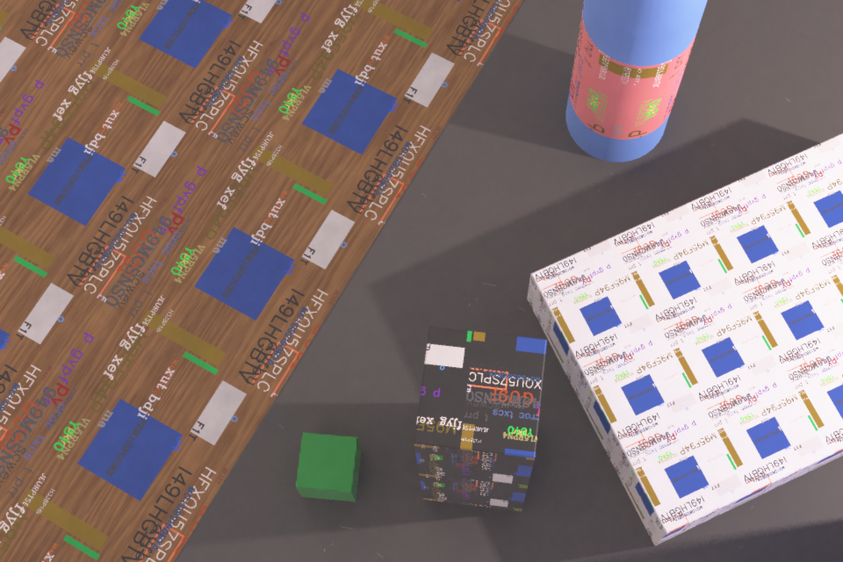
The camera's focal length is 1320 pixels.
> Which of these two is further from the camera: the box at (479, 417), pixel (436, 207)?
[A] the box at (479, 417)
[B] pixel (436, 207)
B
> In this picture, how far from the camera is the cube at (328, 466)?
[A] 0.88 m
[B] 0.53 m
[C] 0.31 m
A
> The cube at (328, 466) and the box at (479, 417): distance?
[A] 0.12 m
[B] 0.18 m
B
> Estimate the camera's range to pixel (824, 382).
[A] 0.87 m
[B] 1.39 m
A
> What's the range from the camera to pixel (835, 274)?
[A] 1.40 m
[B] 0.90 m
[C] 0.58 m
B
